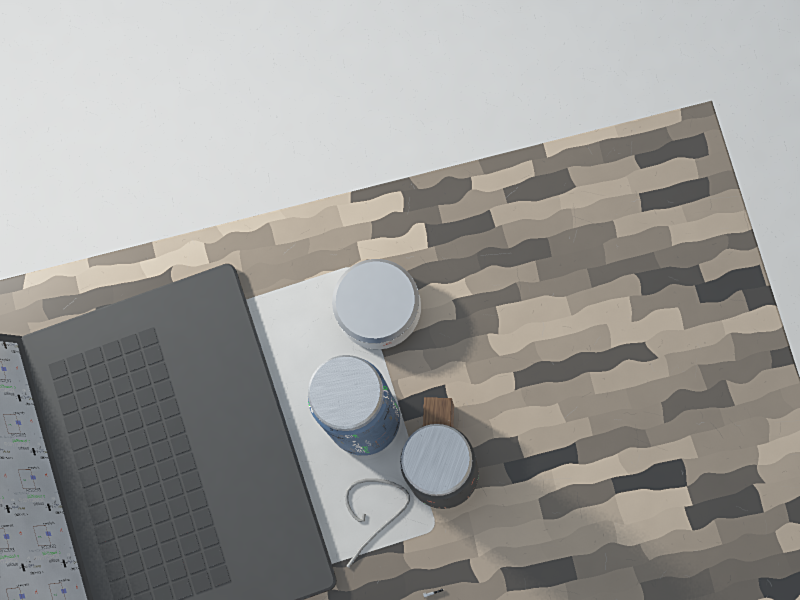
the laptop at (x=152, y=457) distance from lens ... 137 centimetres
the can at (x=376, y=304) distance from viewpoint ... 137 centimetres
the surface at (x=54, y=591) distance from lens ... 130 centimetres
